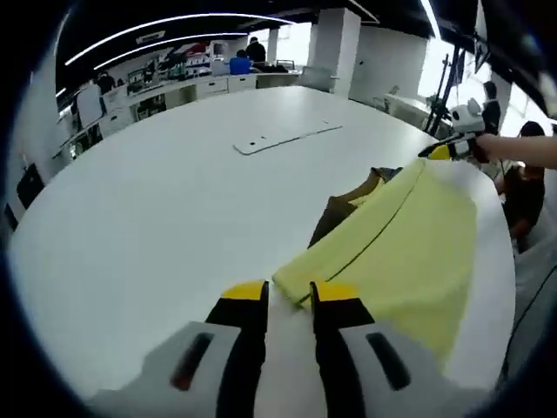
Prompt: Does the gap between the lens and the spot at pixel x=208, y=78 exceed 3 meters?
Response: no

